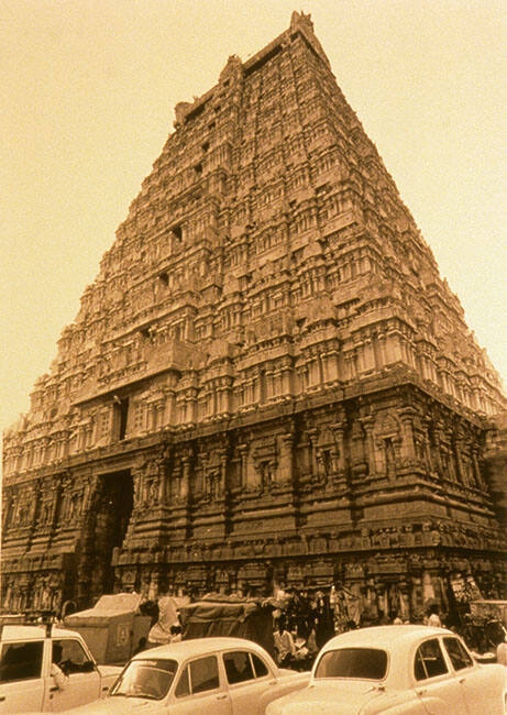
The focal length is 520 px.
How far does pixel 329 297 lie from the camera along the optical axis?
24.8m

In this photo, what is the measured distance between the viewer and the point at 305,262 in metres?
26.8

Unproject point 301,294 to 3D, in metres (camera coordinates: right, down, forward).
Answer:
(2.46, -3.22, 26.27)

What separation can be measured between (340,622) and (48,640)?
36.4 feet

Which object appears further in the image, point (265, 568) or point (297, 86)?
point (297, 86)

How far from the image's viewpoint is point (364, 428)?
789 inches

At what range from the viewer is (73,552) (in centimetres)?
2727

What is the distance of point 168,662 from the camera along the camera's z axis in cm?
706

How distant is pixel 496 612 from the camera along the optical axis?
1644 centimetres

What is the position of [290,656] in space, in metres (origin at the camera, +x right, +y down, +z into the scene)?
(0.97, 7.78, 13.44)

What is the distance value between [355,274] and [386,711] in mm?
20751

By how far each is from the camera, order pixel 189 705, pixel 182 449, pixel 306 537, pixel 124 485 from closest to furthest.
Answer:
pixel 189 705, pixel 306 537, pixel 182 449, pixel 124 485

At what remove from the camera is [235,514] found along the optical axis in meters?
22.7

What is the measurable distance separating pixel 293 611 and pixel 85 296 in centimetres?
3238

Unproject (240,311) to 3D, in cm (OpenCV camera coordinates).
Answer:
(-73, -252, 2852)

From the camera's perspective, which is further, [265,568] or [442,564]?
[265,568]

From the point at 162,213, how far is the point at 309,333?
69.8ft

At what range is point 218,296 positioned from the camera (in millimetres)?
30750

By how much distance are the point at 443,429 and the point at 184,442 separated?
12037 millimetres

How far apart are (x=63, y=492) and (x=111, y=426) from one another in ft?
16.9

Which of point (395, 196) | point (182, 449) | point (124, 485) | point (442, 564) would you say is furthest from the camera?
point (395, 196)

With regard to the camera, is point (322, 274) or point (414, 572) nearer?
point (414, 572)

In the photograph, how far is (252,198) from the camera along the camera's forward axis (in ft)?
111
